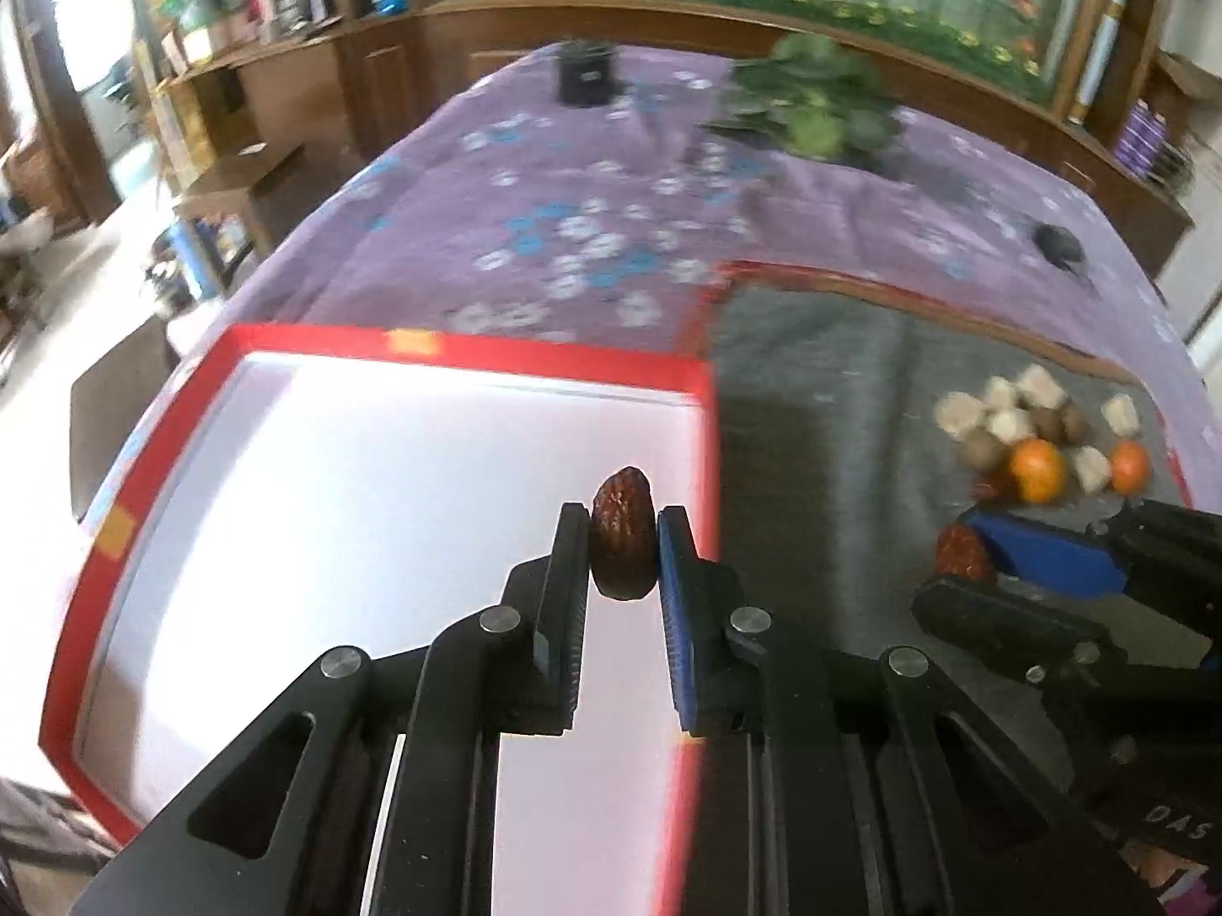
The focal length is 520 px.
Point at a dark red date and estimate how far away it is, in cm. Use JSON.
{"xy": [623, 545], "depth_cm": 10.7}
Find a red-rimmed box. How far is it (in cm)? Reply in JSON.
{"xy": [475, 345], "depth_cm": 22.1}
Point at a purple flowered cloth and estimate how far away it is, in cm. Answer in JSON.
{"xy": [560, 219], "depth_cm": 32.7}
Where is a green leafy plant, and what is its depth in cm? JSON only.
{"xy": [812, 97], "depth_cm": 35.7}
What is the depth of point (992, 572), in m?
0.110
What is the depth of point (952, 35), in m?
0.885
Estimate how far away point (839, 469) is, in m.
0.212
